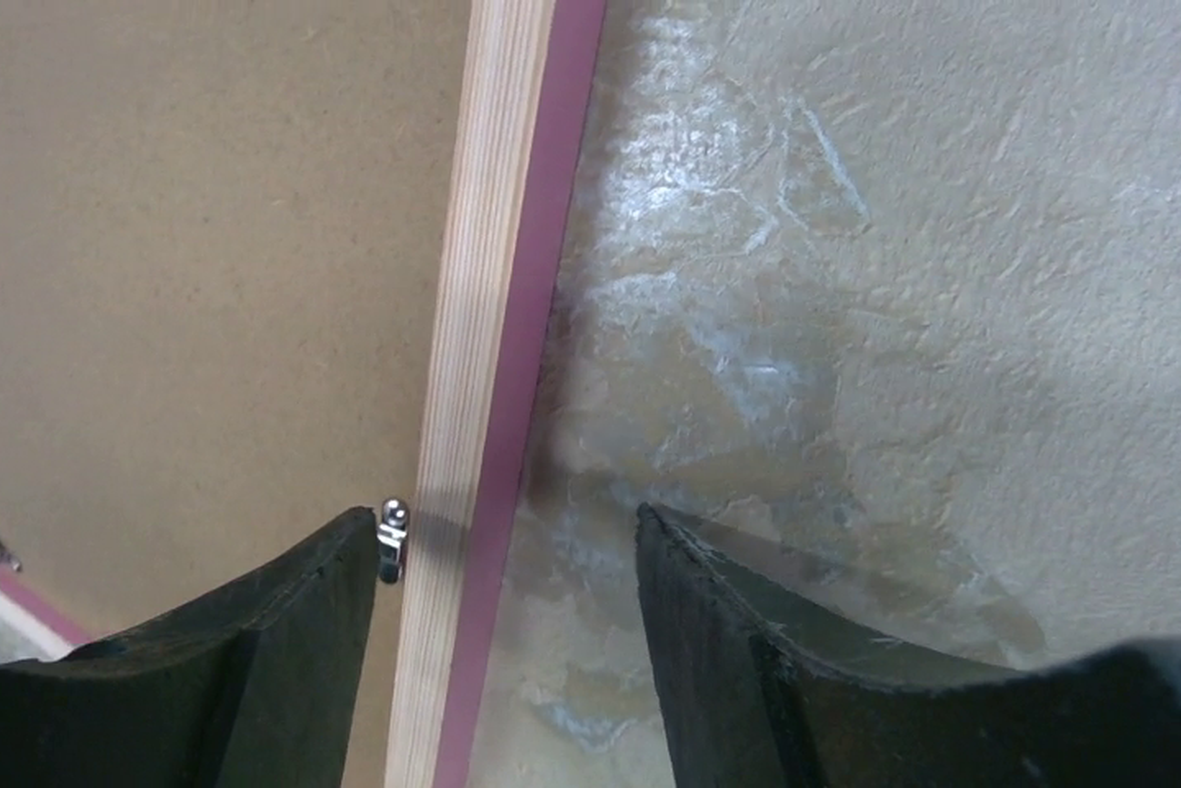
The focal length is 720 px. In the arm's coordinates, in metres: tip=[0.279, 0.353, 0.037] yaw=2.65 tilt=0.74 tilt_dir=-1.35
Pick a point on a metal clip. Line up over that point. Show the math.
Metal clip: pixel (396, 537)
Where the gripper would land: (544, 501)
Offset right in the image ≈ -0.035 m
Offset up in the image ≈ -0.014 m
Image right, in the arm's axes = (cos(yaw), sin(yaw)) = (cos(2.65), sin(2.65)) = (-0.882, 0.472)
Image up, in the arm's axes = (-sin(yaw), cos(yaw)) = (-0.472, -0.882)
Move = offset right × image right + offset up × image up = -0.035 × (-0.882, 0.472) + (-0.014) × (-0.472, -0.882) = (0.037, -0.004) m
New position = tip + move = (0.279, 0.353) + (0.037, -0.004) = (0.316, 0.349) m
Length of the move = √(0.037² + (-0.004)²) = 0.037 m
Already lined up (within 0.02 m)? 0.037 ≥ 0.02, so no
